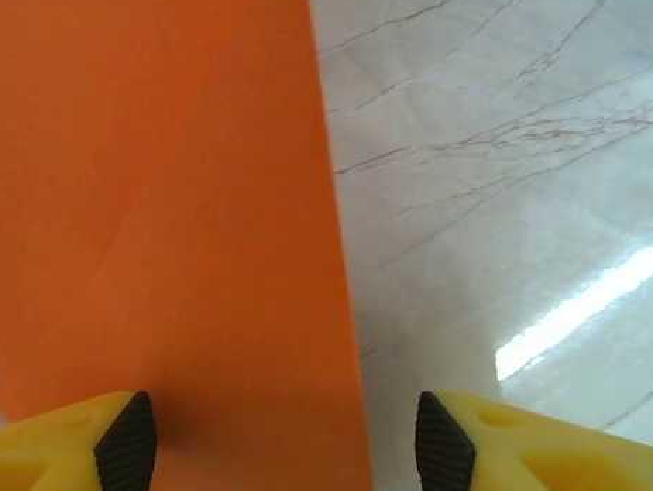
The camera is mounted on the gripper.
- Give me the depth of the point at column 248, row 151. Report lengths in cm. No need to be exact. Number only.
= 10
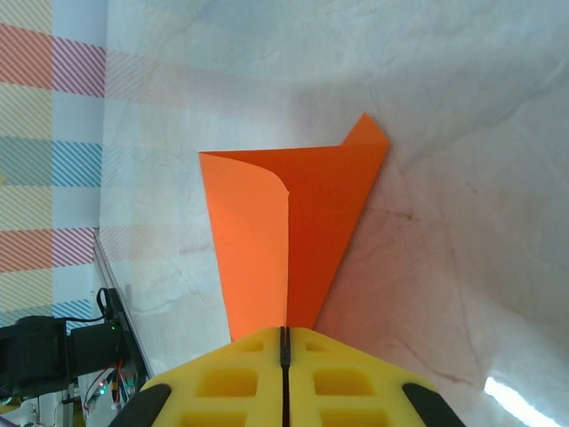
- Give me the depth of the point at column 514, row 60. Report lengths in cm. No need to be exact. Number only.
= 10
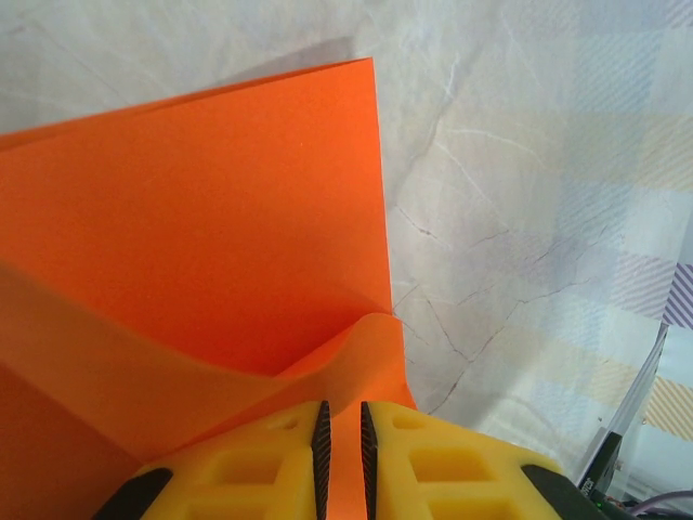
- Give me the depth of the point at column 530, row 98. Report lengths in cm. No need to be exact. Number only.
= 13
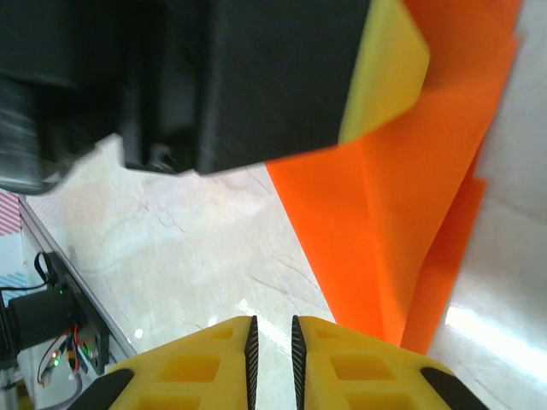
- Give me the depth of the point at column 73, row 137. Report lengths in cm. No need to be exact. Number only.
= 7
